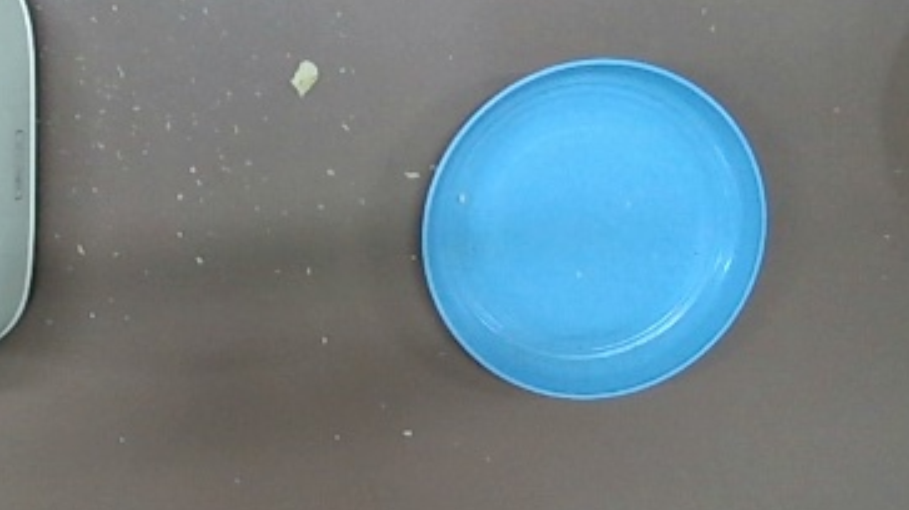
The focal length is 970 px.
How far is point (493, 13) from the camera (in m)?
0.55
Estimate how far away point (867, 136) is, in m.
0.57
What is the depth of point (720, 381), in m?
0.60
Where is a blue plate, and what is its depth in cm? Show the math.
Location: (595, 203)
Edges: (423, 230), (765, 230)
Span in pixels = 765 - 423 = 342 px
Real span ≈ 19.8 cm
Distance = focal length · real span / span in pixels = 970 · 19.8 / 342 = 56.2 cm
